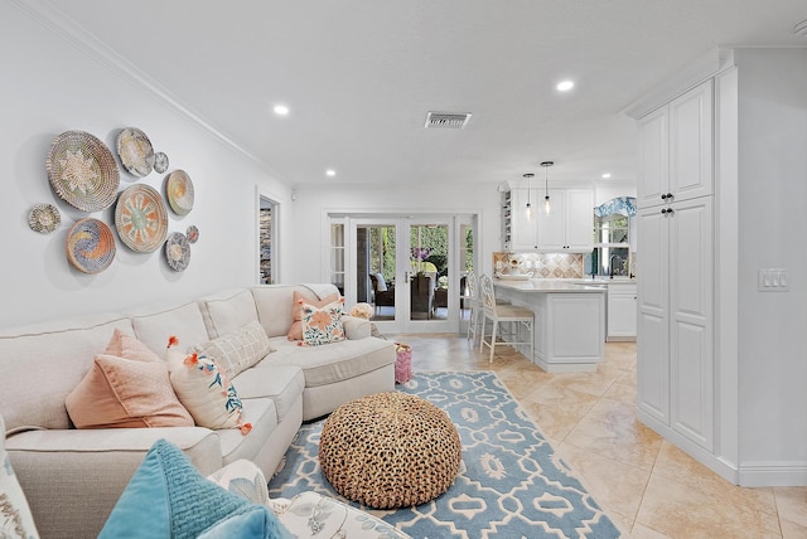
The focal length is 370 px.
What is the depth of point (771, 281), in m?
2.006
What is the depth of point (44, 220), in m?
1.707
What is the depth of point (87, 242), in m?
1.939
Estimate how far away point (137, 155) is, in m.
2.258
